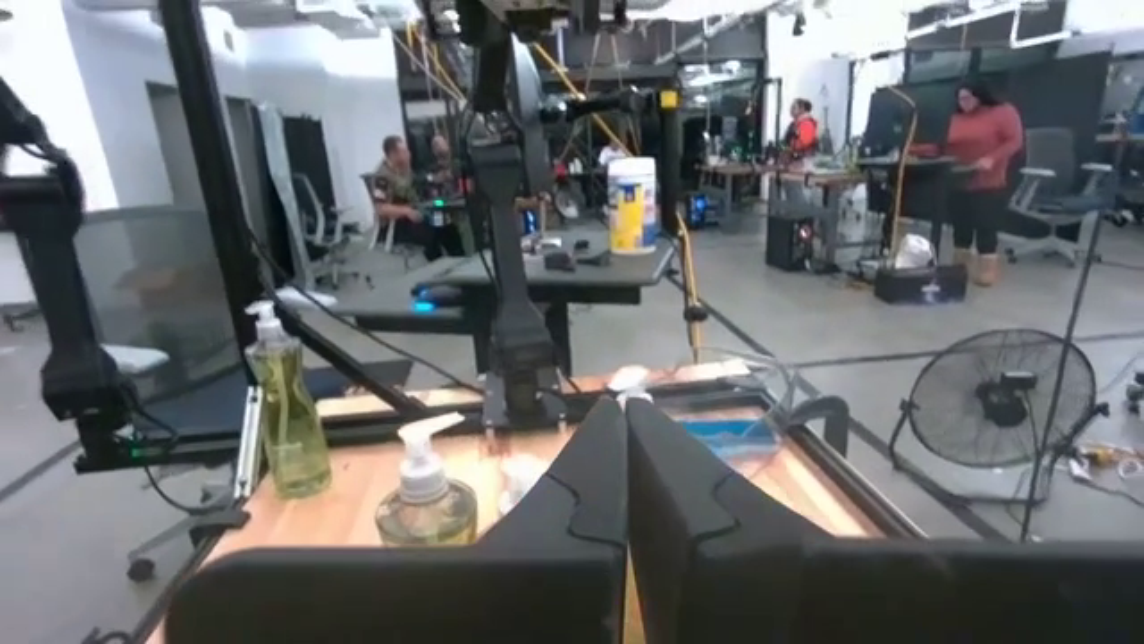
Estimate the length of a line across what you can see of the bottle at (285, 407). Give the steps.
Physical span: about 25.0 cm
Endpoints: (259, 301), (307, 494)
Span in the image = sqrt((307 - 259)^2 + (494 - 301)^2) = 199 px
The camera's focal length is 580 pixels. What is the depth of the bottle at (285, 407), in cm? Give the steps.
Distance = focal length * physical span / span in the image = 580 * 25.0 / 199 = 72.9 cm
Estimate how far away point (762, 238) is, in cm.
641.7
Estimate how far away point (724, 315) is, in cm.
414.7
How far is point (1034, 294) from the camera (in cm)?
411.5
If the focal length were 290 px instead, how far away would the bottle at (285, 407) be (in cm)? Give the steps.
Distance = focal length * physical span / span in the image = 290 * 25.0 / 199 = 36.4 cm
